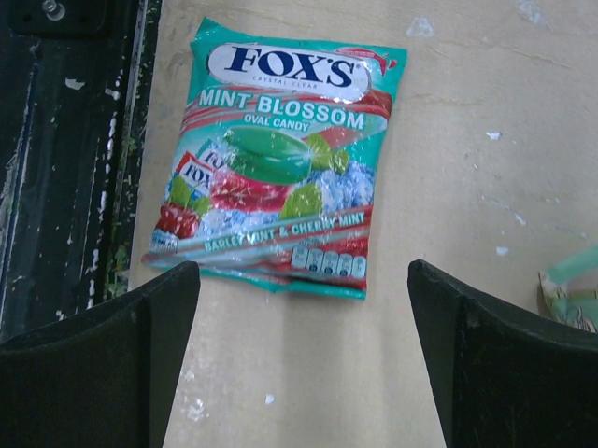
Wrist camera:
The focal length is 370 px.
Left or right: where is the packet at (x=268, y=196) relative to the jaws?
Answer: That's left.
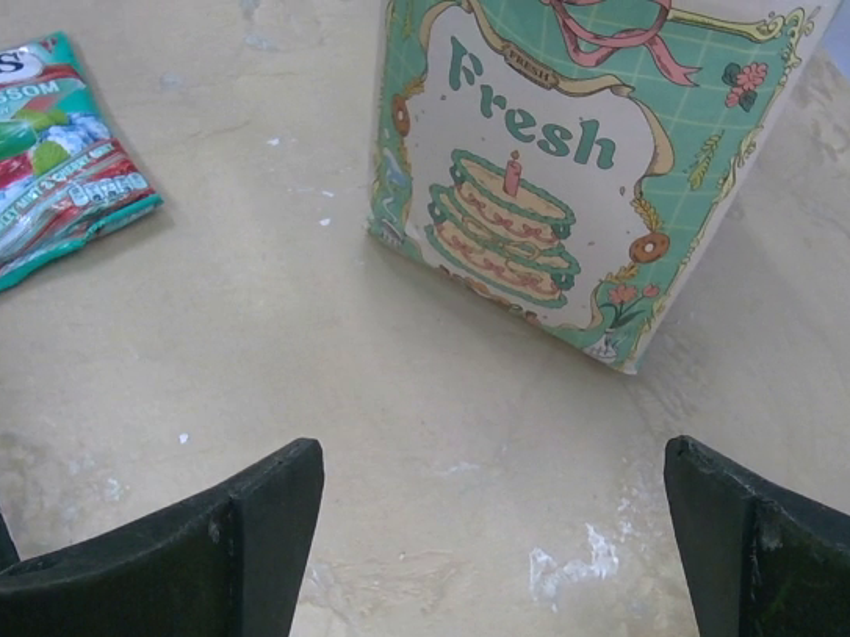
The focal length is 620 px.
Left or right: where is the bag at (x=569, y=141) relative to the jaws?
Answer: That's right.
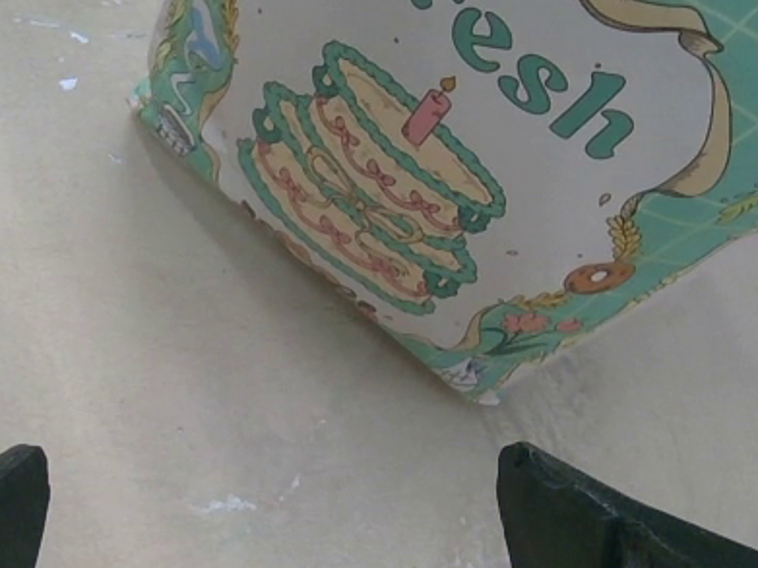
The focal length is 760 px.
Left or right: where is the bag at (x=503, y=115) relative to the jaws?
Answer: That's right.
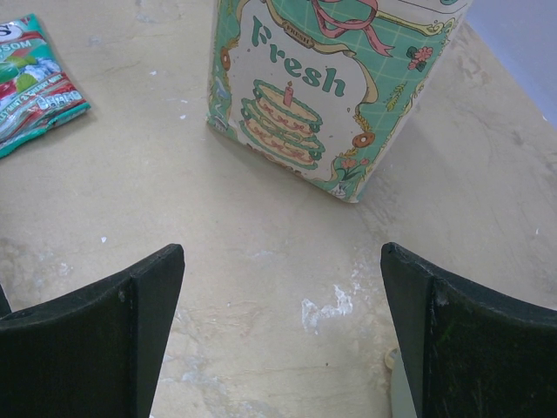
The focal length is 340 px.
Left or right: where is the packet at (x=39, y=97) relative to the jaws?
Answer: That's left.
